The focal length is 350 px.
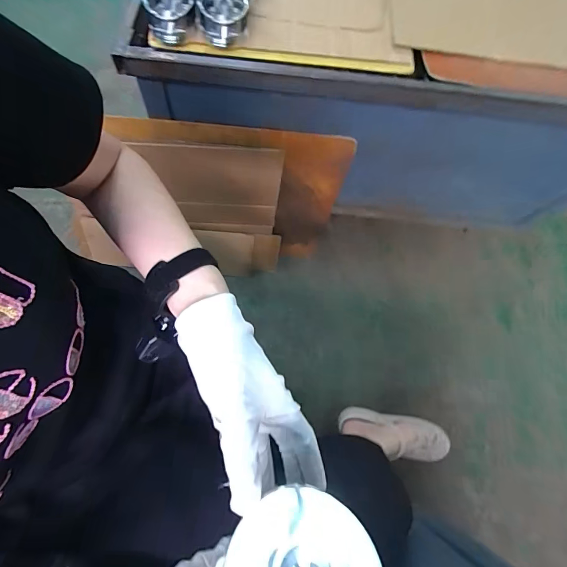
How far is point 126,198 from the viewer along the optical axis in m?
0.31

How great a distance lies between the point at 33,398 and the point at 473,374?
117.1 centimetres

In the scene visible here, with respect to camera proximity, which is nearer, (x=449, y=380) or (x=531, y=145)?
(x=531, y=145)

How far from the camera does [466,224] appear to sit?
3.402 feet

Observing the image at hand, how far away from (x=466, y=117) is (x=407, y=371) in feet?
2.41

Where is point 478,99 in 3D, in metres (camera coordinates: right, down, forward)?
(0.336, -0.322, 0.606)

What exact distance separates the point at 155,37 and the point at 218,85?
0.474 ft

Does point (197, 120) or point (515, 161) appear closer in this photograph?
point (197, 120)

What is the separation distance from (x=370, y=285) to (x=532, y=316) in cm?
54.1

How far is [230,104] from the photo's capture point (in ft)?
2.15

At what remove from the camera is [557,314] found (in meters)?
1.24

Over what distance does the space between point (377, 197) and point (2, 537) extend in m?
0.95

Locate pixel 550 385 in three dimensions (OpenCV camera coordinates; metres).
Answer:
(0.786, 0.296, 1.140)

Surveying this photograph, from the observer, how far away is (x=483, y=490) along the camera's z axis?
109.3 centimetres

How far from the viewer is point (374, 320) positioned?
113.8 cm

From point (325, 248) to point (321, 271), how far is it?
136mm

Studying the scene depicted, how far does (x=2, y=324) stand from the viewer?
19.1 centimetres

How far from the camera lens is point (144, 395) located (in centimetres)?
39.6

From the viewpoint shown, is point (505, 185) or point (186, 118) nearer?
point (186, 118)

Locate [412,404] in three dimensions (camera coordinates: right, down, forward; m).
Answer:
(0.372, 0.349, 1.095)

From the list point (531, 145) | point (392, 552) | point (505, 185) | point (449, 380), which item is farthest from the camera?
point (449, 380)

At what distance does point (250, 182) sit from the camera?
849 millimetres

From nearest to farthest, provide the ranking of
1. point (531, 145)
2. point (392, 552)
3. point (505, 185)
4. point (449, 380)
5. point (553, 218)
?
1. point (392, 552)
2. point (531, 145)
3. point (505, 185)
4. point (449, 380)
5. point (553, 218)
